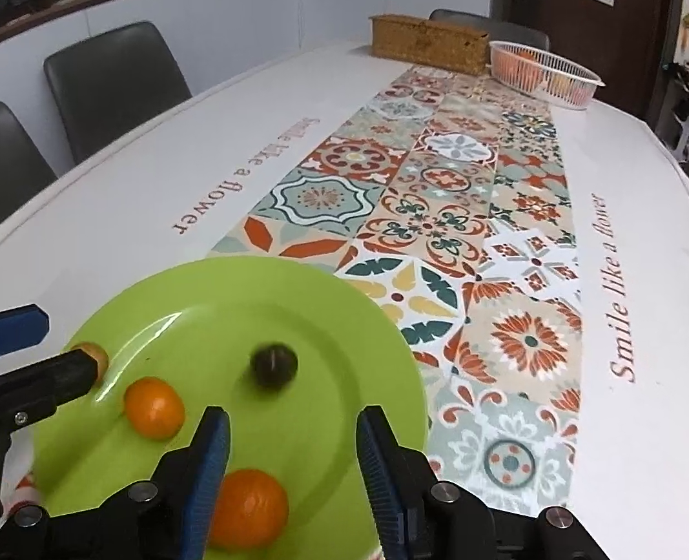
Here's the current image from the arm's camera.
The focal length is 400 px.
Between the point at (375,46) and the point at (277,88), the lens is nearest to the point at (277,88).
Between the point at (132,504) and the point at (277,88), the distance is 67.2 cm.
The camera sees the point at (132,504) at a depth of 6.5 cm.
In camera coordinates, the point at (443,164) has a depth of 42.2 cm.
